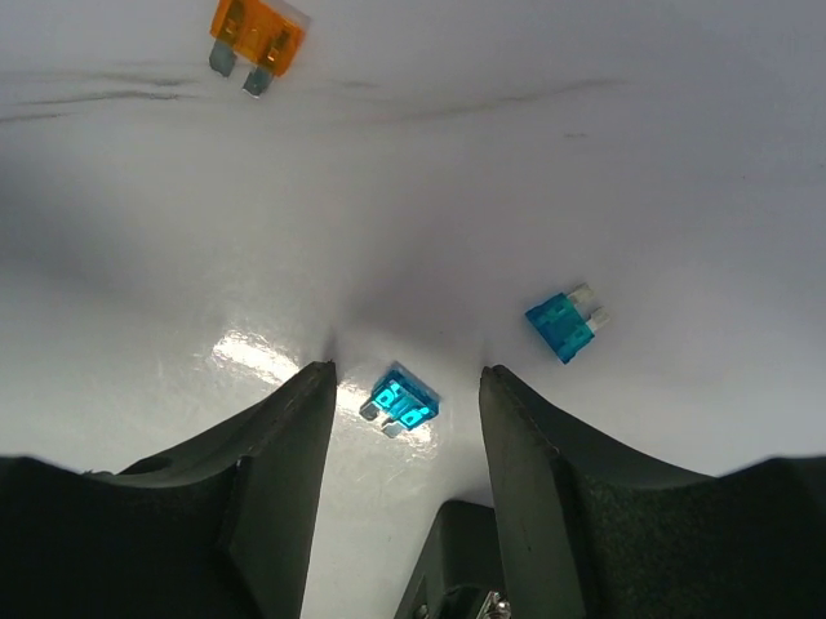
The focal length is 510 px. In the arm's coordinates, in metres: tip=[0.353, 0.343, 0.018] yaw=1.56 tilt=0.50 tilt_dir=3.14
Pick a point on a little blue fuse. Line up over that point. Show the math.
Little blue fuse: pixel (408, 402)
Where the gripper would land: (397, 369)
Offset right in the picture ~ 0.003 m
Offset up in the picture ~ -0.011 m
Picture right, in the arm's axes = (cos(yaw), sin(yaw)) = (cos(1.56), sin(1.56)) = (0.011, 1.000)
Picture up, in the arm's axes = (-sin(yaw), cos(yaw)) = (-1.000, 0.011)
Move = offset right * picture right + offset up * picture up = 0.003 * (0.011, 1.000) + (-0.011) * (-1.000, 0.011) = (0.011, 0.003) m
Target = tip + move = (0.353, 0.343) + (0.011, 0.003) = (0.364, 0.346) m
Length of the move = sqrt(0.011**2 + 0.003**2) = 0.011 m
Lined up to begin with (within 0.02 m)? 0.011 < 0.02, so yes
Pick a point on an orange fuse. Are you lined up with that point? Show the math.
Orange fuse: pixel (253, 31)
Where the gripper would land: (397, 369)
Offset right in the picture ~ -0.031 m
Offset up in the picture ~ 0.089 m
Picture right, in the arm's axes = (cos(yaw), sin(yaw)) = (cos(1.56), sin(1.56)) = (0.011, 1.000)
Picture up, in the arm's axes = (-sin(yaw), cos(yaw)) = (-1.000, 0.011)
Move = offset right * picture right + offset up * picture up = -0.031 * (0.011, 1.000) + 0.089 * (-1.000, 0.011) = (-0.089, -0.030) m
Target = tip + move = (0.353, 0.343) + (-0.089, -0.030) = (0.264, 0.313) m
Length of the move = sqrt((-0.089)**2 + (-0.030)**2) = 0.094 m
Lined up (within 0.02 m)? 0.094 >= 0.02, so no
